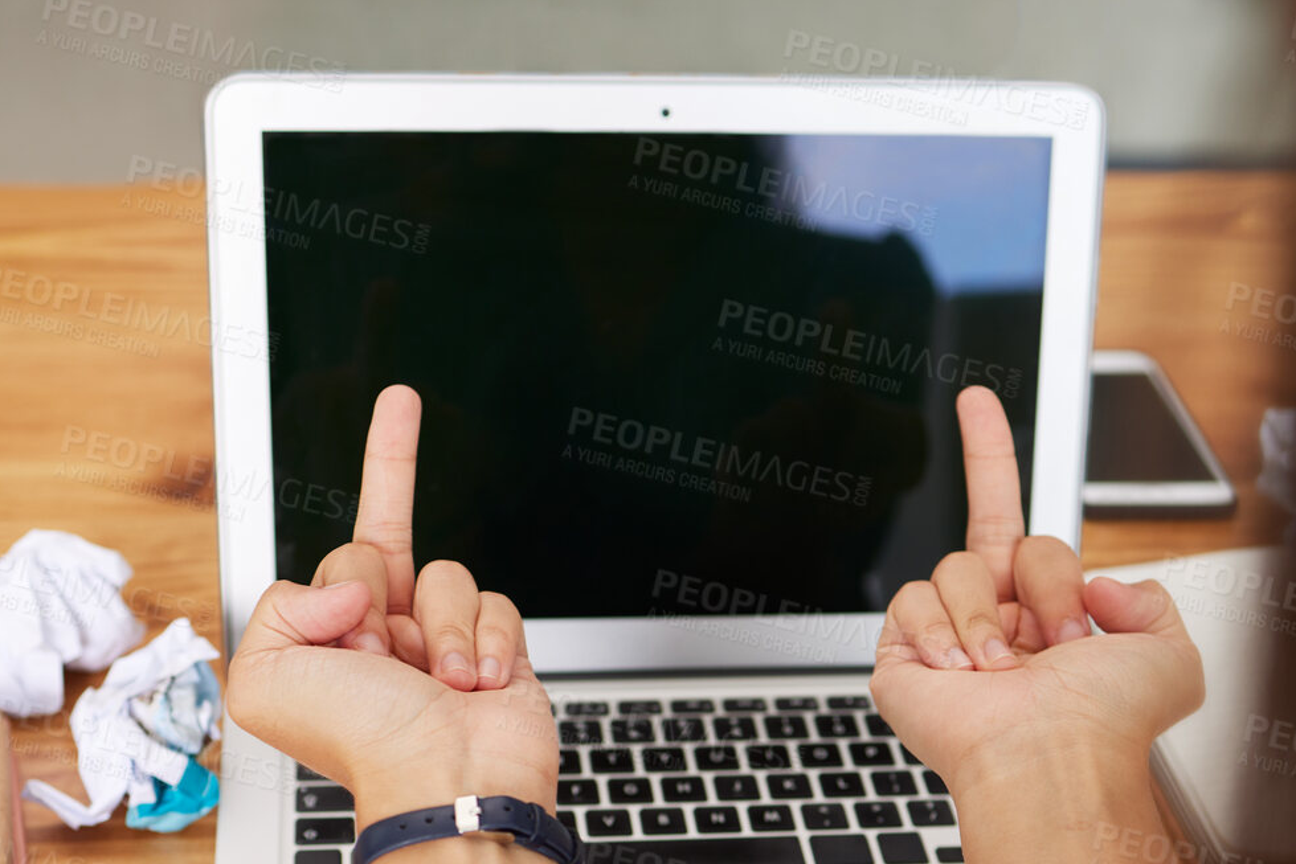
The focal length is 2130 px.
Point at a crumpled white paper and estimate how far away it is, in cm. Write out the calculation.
Position in the image: (139, 727)
Edges: (65, 822), (208, 639)
Size in the image = √((208 - 65)² + (822 - 639)²) = 232 px
Real size ≈ 8.2 cm
Depth = focal length × real size / size in the image = 2130 × 8.2 / 232 = 75.3 cm
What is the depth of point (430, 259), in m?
0.769
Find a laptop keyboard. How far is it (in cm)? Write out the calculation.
Position in the image: (710, 790)
Edges: (297, 805), (939, 781)
Size in the image = √((939 - 297)² + (805 - 781)²) = 642 px
Real size ≈ 22.8 cm
Depth = focal length × real size / size in the image = 2130 × 22.8 / 642 = 75.6 cm
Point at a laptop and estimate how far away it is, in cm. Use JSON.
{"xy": [645, 508], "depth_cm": 79.7}
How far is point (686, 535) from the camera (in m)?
0.802
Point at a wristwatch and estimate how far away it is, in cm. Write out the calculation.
Position in the image: (473, 822)
Edges: (354, 839), (575, 831)
Size in the image = √((575 - 354)² + (839 - 831)²) = 221 px
Real size ≈ 6.4 cm
Depth = focal length × real size / size in the image = 2130 × 6.4 / 221 = 61.7 cm
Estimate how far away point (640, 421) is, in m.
0.793
